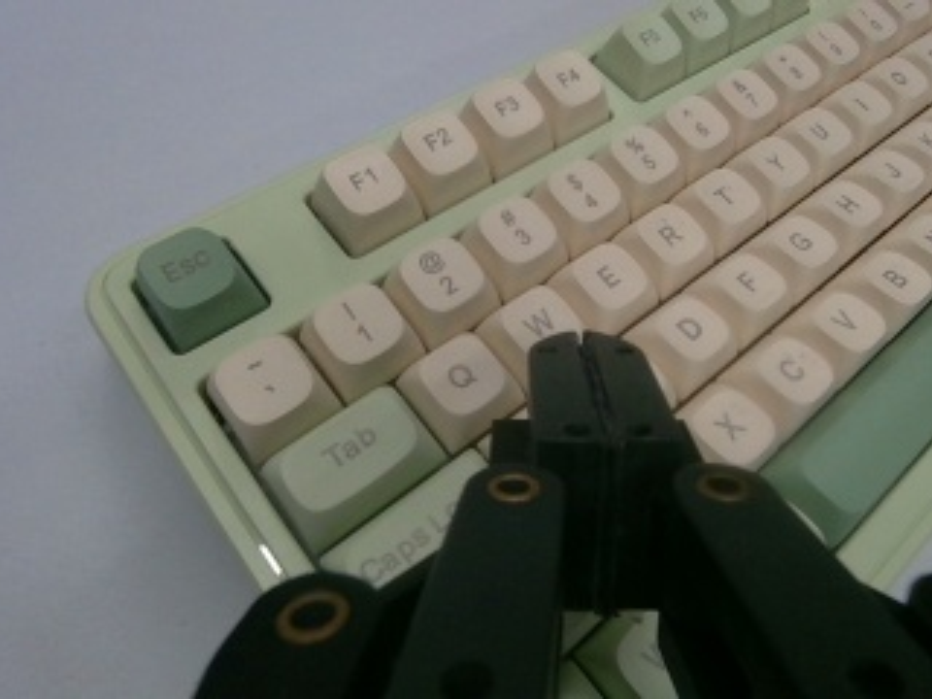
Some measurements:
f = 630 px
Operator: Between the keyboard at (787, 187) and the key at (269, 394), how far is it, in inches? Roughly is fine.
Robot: 5 in
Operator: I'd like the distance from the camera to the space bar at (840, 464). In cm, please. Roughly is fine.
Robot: 12 cm
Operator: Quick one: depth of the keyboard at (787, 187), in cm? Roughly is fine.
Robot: 15 cm
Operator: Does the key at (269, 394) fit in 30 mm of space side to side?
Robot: yep
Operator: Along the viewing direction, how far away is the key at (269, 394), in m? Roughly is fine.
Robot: 0.11 m
